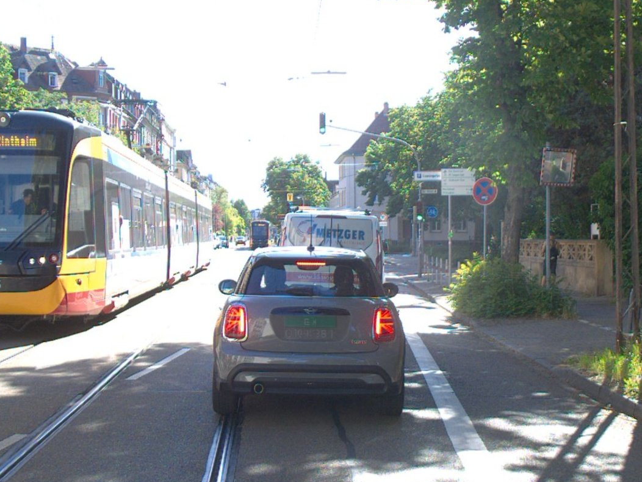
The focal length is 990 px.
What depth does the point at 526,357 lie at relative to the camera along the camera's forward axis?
45.5 ft

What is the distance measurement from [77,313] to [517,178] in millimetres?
9720

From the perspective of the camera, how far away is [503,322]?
19.3m

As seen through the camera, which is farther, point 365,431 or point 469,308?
point 469,308

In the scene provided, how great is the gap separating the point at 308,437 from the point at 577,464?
6.84 feet

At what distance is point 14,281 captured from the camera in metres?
15.1

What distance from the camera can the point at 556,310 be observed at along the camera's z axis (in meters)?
19.6

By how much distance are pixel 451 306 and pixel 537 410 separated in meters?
14.8

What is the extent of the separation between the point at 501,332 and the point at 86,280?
24.0ft

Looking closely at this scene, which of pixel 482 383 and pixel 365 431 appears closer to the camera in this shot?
pixel 365 431

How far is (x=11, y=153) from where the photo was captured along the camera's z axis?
16006 mm

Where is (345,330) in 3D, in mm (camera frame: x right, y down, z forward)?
(206, 708, 8167)

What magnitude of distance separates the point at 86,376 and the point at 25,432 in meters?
3.11

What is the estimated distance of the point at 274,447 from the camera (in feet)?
26.3

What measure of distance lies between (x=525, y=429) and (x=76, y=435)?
367 centimetres

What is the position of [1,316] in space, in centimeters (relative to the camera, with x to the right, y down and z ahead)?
(-509, 115, 1573)

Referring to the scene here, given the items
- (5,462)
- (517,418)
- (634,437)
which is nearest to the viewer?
(5,462)

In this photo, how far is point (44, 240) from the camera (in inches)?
610

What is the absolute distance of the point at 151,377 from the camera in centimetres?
1095

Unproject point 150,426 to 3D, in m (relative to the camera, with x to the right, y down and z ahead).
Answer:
(-1.39, 1.44, 8.07)

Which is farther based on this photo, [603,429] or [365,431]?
[603,429]

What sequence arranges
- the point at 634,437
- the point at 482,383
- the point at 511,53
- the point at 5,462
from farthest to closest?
1. the point at 511,53
2. the point at 482,383
3. the point at 634,437
4. the point at 5,462

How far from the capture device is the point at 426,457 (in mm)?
7040
